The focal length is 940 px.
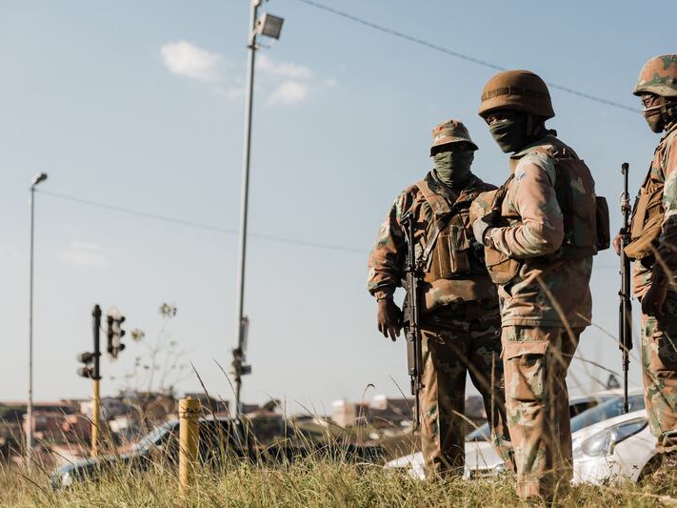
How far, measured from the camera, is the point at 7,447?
5911 millimetres

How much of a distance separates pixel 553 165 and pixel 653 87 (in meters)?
0.85

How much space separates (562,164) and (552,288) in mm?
554

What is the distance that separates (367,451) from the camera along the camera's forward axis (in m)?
5.24

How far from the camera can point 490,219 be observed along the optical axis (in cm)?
430

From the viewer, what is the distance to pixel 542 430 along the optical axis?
3.92 metres

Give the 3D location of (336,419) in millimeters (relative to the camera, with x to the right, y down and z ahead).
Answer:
(-10, 862, 4875)

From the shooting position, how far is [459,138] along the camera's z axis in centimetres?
535

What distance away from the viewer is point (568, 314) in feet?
13.3

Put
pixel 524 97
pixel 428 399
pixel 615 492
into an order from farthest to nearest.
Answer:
pixel 428 399 → pixel 524 97 → pixel 615 492

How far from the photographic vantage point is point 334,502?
4254 millimetres

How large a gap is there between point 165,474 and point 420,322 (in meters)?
1.71

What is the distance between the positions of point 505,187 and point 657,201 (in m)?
0.82

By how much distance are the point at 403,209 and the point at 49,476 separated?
248cm

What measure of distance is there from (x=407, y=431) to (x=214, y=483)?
105cm

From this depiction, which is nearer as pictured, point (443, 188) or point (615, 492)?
point (615, 492)

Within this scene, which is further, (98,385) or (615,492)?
(98,385)

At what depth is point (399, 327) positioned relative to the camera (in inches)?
211

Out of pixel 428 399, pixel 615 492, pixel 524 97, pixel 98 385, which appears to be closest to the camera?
pixel 615 492

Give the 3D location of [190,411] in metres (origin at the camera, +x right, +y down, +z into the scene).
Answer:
(-0.81, 0.86, 5.14)

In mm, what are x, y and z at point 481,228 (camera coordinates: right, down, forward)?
(655, -118, 4291)

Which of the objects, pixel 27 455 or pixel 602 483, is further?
pixel 27 455

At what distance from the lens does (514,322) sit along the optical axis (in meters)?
4.04
